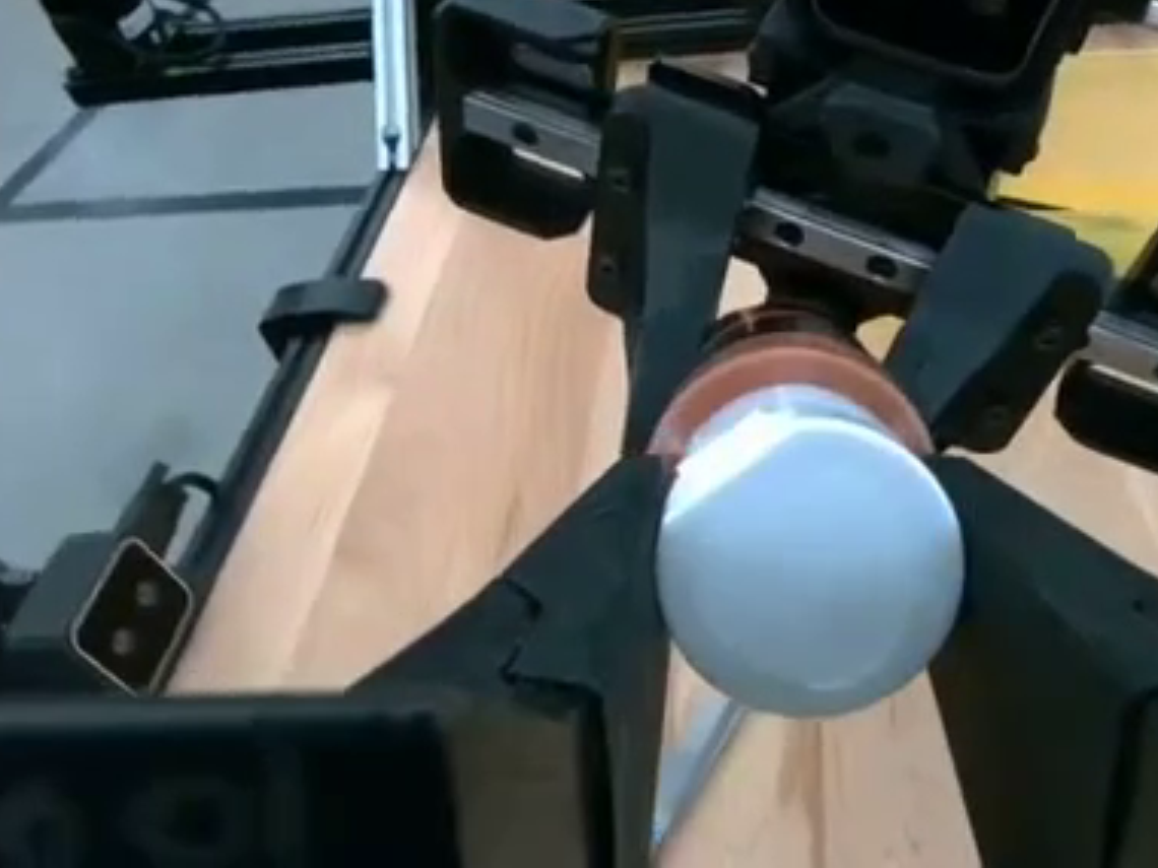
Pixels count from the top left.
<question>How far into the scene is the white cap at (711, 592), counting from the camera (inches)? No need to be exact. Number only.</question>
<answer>3</answer>
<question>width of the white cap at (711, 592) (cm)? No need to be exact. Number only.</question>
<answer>3</answer>
